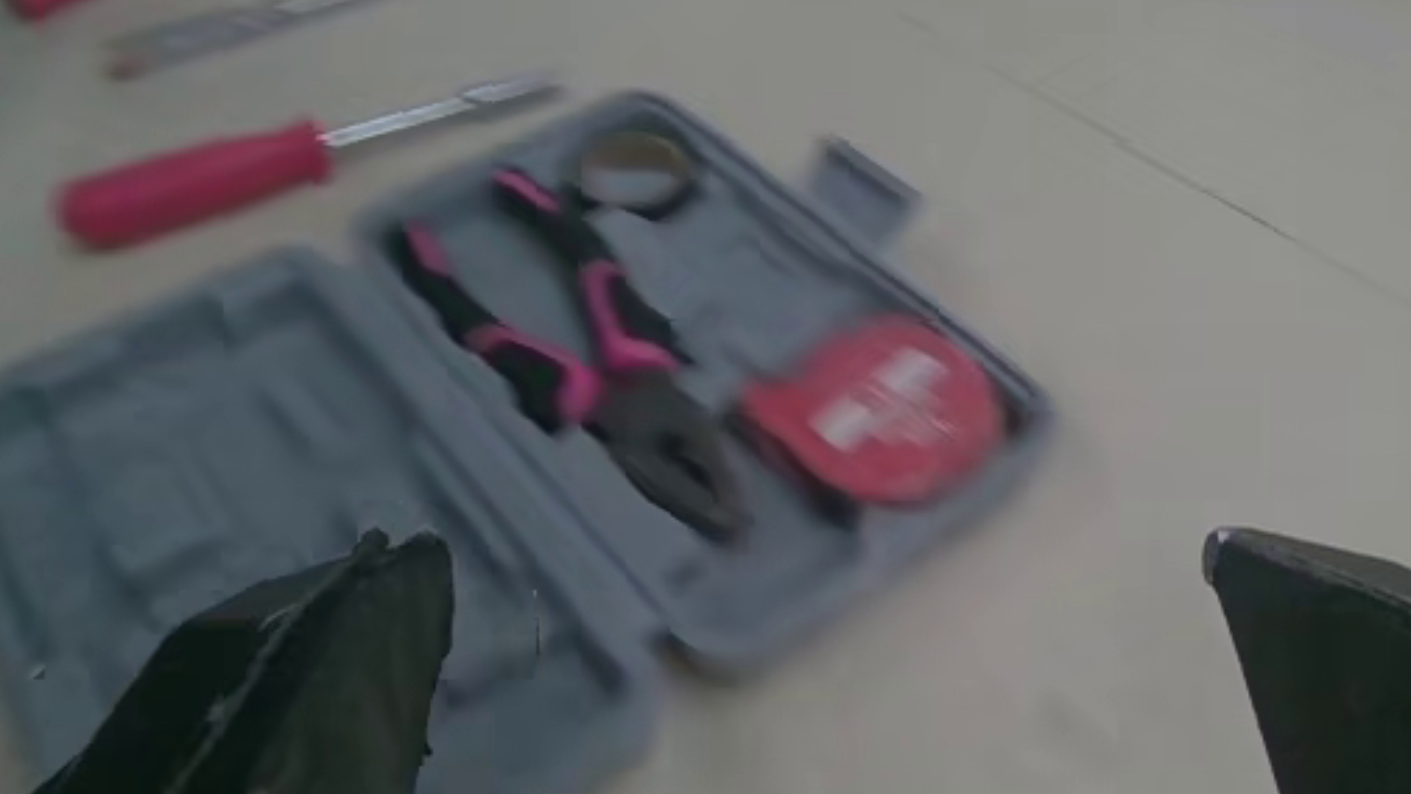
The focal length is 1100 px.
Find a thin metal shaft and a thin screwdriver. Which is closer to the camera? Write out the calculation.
Thin metal shaft: at (526, 85), depth ≈ 40.6 cm
Thin screwdriver: at (124, 205), depth ≈ 34.4 cm
Comparison: 34.4 < 40.6
Closer: thin screwdriver
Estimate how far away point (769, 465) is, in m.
0.287
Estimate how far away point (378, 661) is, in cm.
8.2
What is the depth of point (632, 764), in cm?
24.5
